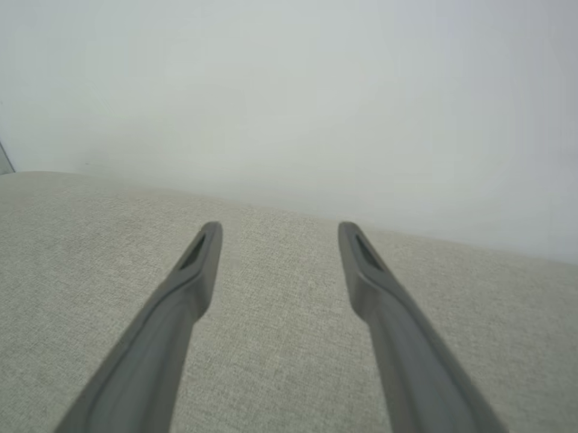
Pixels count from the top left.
Guess how far the spot at pixel (x=350, y=193) is from the lens. Tell me briefly. 500 mm or so.
What is the depth separation between the spot at pixel (x=489, y=185) and the spot at pixel (x=74, y=18), the farther of the two? Tell me briefly. About 72 mm further away.
camera to the spot at pixel (x=72, y=390) distance pls
Tell me briefly. About 175 mm from the camera.
